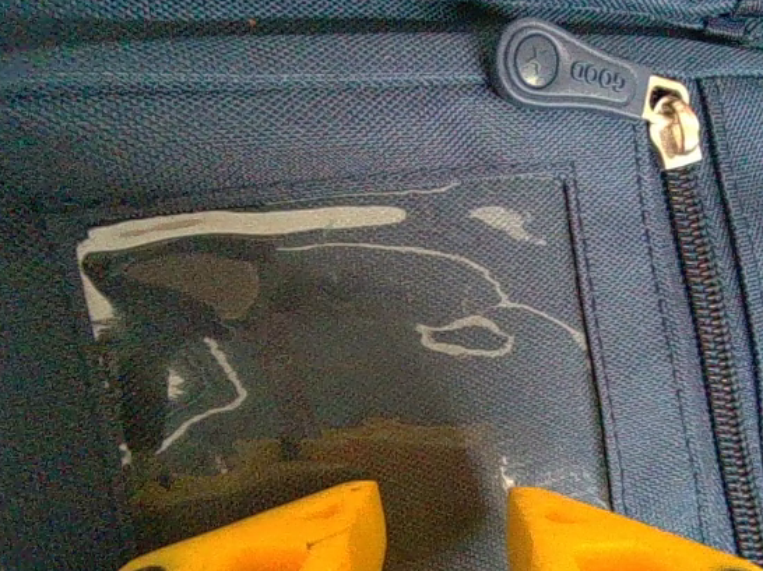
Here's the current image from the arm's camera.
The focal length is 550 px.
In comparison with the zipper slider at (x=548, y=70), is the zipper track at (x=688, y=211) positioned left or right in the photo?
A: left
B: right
B: right

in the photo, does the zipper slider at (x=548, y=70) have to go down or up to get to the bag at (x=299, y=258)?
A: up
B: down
B: down

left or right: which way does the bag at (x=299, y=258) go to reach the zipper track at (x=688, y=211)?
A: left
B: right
B: right

